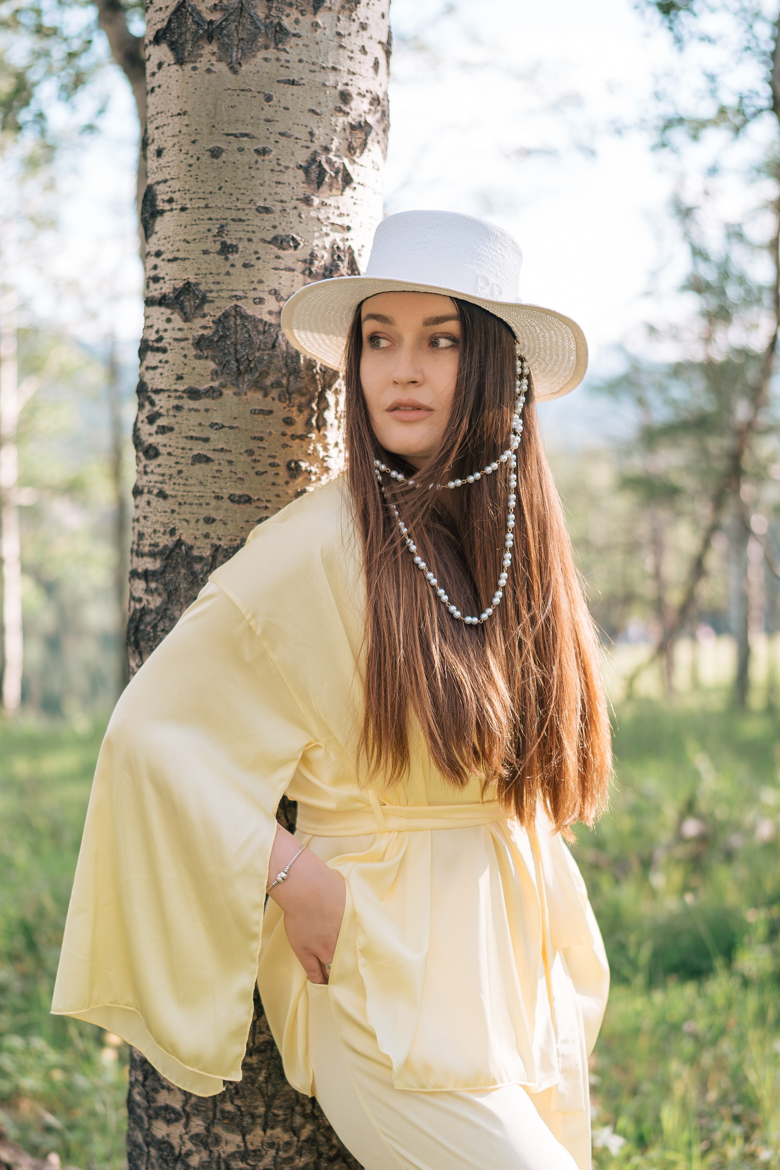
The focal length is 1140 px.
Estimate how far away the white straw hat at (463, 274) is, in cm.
125.5
